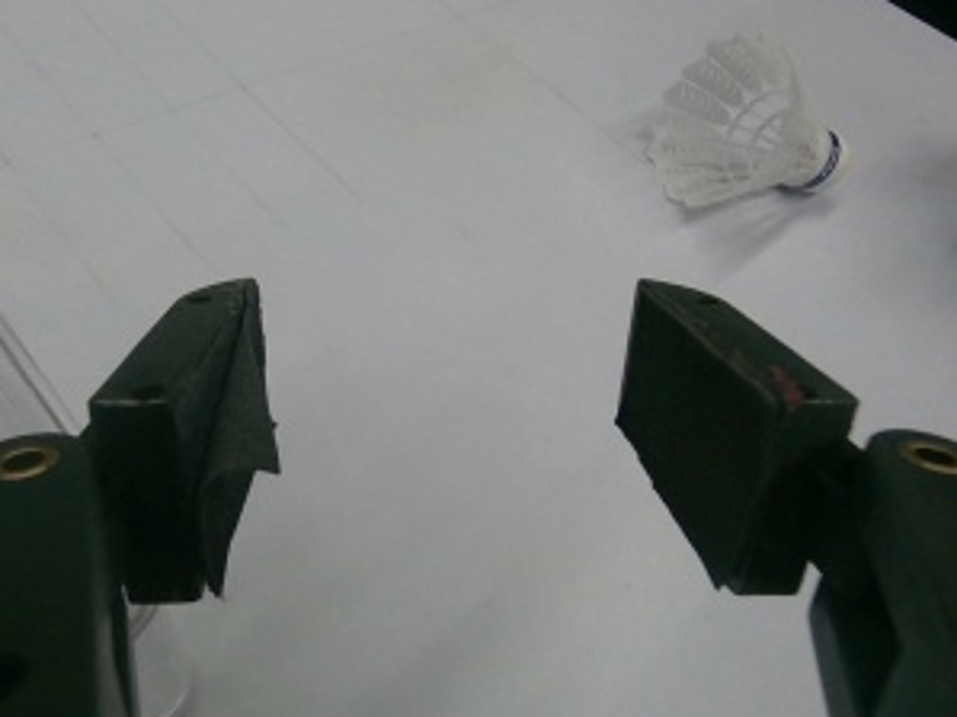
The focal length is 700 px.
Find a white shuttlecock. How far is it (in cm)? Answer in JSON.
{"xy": [740, 142], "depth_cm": 29.1}
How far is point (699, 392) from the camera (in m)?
0.091
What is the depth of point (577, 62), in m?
0.324
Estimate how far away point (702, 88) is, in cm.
27.8
